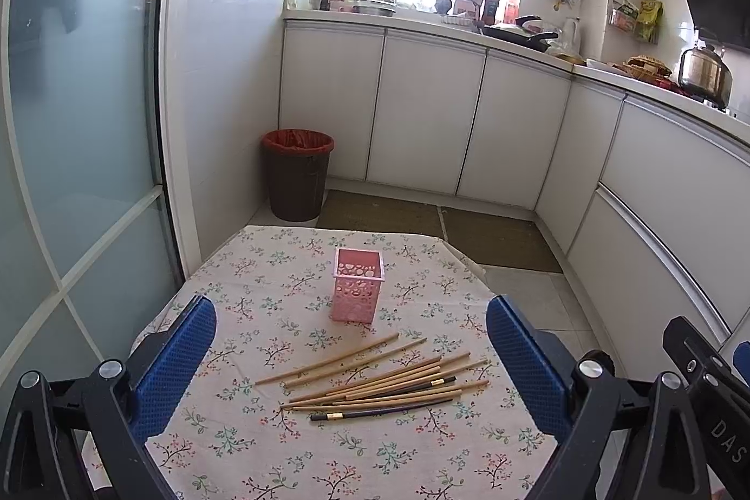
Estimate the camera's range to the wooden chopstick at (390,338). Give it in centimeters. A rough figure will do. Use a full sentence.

Along the camera's viewing axis, the wooden chopstick at (390,338) is 50 cm out.

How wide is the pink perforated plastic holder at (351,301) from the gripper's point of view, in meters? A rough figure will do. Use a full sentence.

For the pink perforated plastic holder at (351,301), the width is 0.07 m.

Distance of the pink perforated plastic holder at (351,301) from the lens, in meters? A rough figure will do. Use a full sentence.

The pink perforated plastic holder at (351,301) lies at roughly 0.50 m from the camera.

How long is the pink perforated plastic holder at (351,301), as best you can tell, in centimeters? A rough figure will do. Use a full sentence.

The longest measurement of the pink perforated plastic holder at (351,301) is around 12 cm.

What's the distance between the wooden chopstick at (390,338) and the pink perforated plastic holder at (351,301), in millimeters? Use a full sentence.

The Euclidean distance from the wooden chopstick at (390,338) to the pink perforated plastic holder at (351,301) measures 87 mm.

